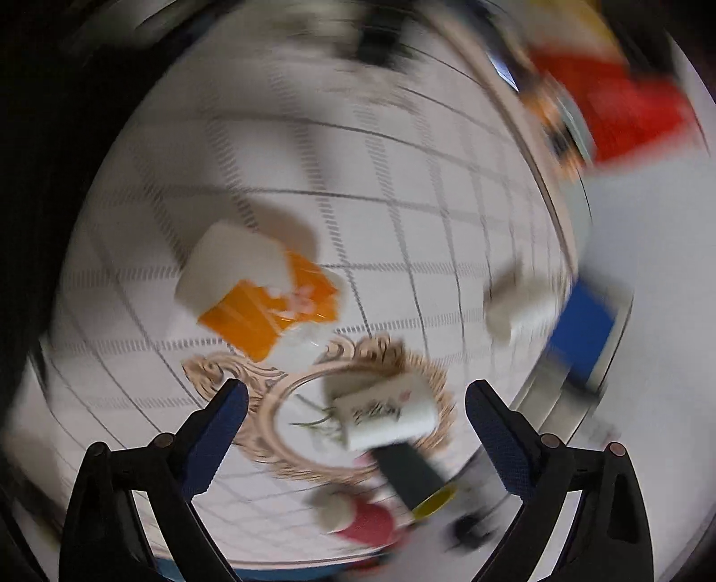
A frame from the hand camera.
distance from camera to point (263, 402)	24.0 centimeters
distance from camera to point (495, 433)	8.2 centimeters
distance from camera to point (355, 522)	28.6 centimeters
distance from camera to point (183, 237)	16.7 centimeters
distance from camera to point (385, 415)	24.4 centimeters
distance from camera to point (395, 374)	29.7 centimeters
